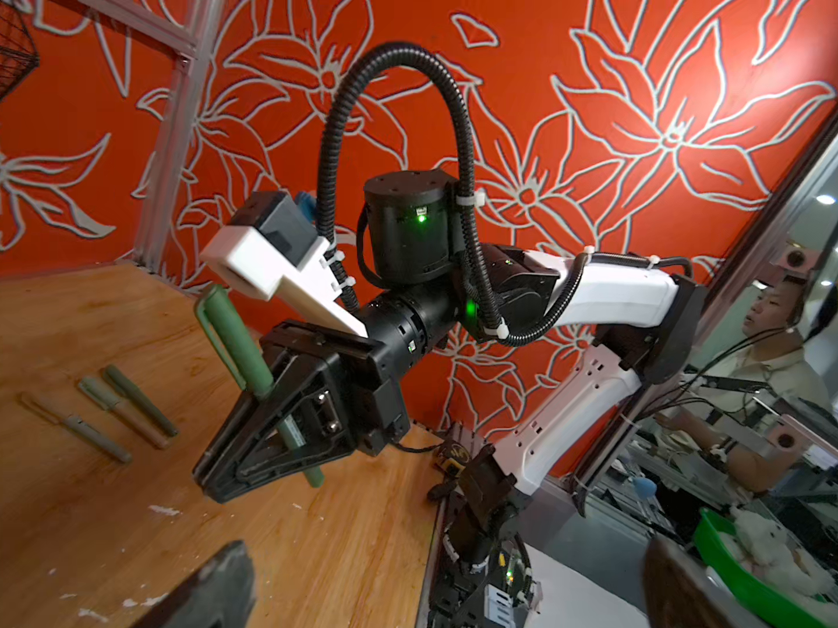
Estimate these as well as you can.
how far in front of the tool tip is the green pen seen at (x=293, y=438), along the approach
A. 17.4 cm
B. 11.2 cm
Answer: B.
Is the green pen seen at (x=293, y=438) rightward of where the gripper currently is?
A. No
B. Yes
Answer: A.
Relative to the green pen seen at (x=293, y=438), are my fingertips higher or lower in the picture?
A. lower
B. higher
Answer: A.
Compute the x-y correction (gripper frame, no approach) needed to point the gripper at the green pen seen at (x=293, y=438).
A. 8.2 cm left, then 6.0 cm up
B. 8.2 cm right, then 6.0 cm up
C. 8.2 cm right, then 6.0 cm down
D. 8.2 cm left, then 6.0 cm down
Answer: D.
